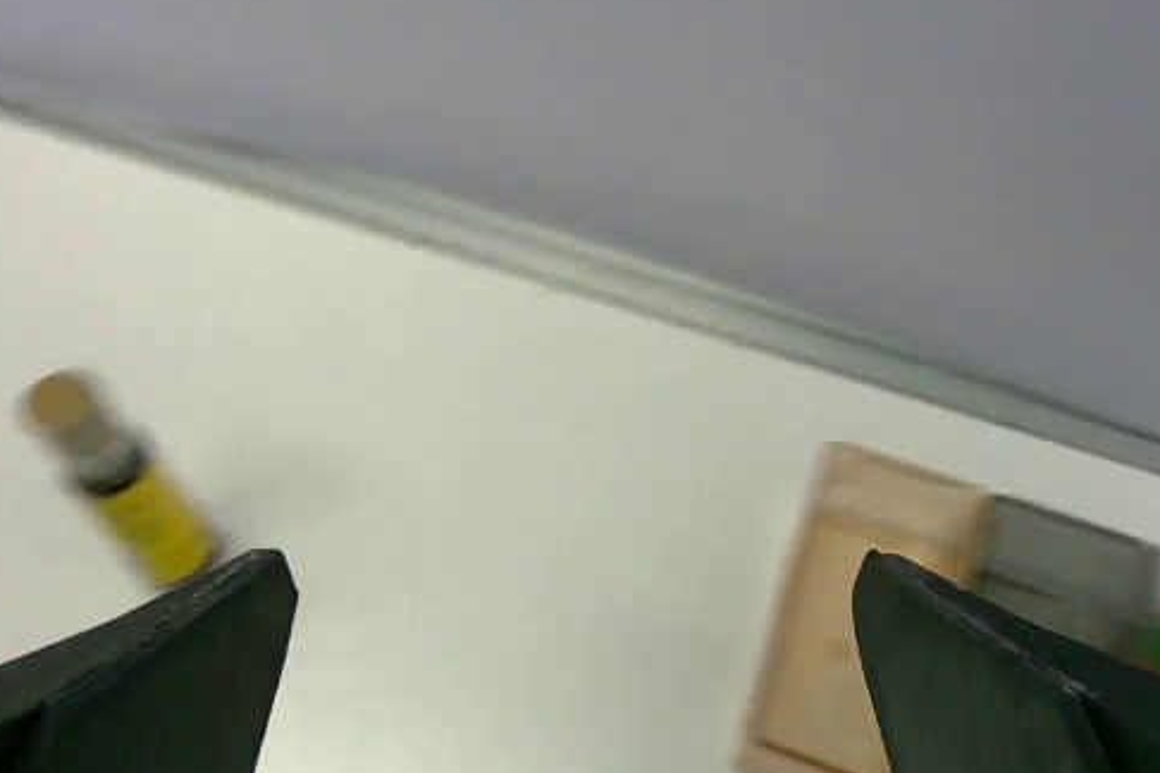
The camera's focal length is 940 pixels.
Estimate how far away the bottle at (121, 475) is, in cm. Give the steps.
Actual size ~ 3.1 cm
Opposite edges: (90, 502), (148, 453)
Size in the image = sqrt((148 - 90)**2 + (502 - 453)**2) = 76 px
Depth = focal length * actual size / size in the image = 940 * 3.1 / 76 = 38.3 cm
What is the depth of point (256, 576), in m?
0.134
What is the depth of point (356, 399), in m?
0.548
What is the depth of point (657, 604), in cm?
49.1
